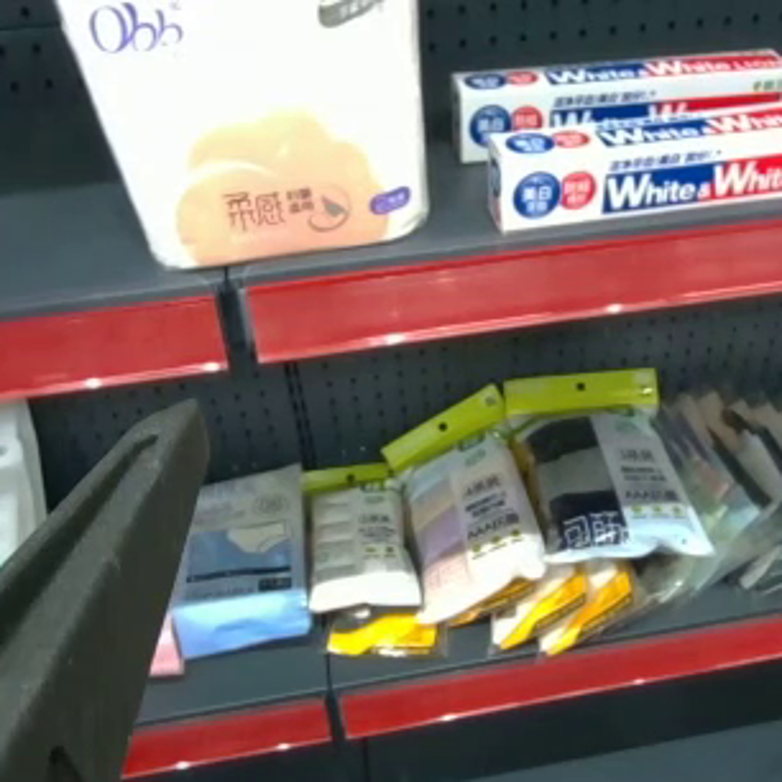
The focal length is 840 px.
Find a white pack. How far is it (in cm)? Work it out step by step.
Position in the image: (251, 93)
Opposite edges: (106, 135), (420, 115)
Size in the image = √((420 − 106)² + (135 − 115)²) = 315 px
Real size ≈ 15.2 cm
Distance from the camera = focal length × real size ÷ size in the image = 840 × 15.2 ÷ 315 = 40.5 cm
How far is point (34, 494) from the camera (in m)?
0.77
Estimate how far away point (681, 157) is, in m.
0.45
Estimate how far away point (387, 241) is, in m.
0.46
